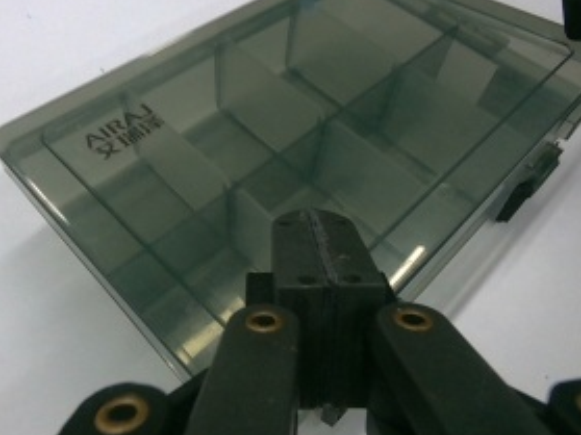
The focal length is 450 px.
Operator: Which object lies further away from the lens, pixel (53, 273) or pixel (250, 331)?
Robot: Pixel (53, 273) is deeper.
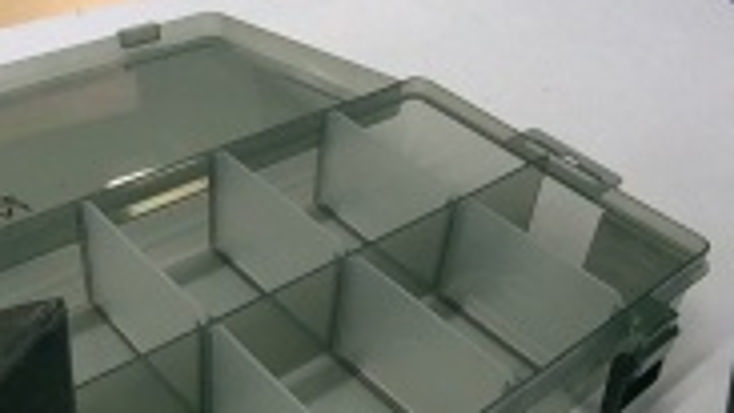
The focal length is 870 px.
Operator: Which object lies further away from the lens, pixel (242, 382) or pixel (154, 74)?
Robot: Pixel (154, 74) is deeper.
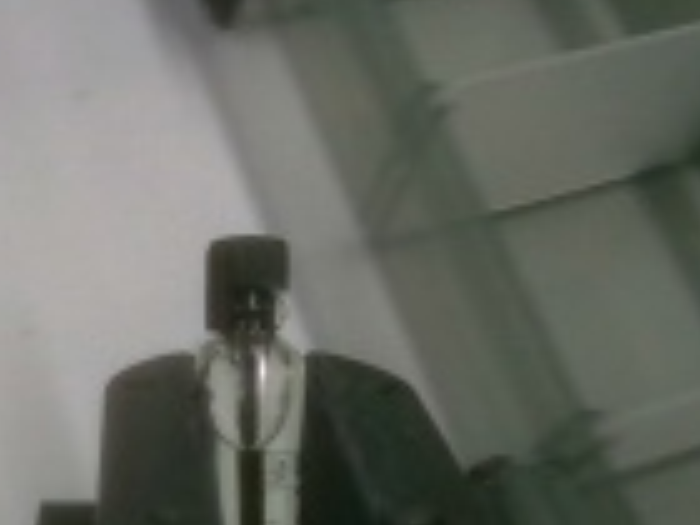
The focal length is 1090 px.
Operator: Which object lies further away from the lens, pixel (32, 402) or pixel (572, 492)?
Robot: Pixel (32, 402) is deeper.
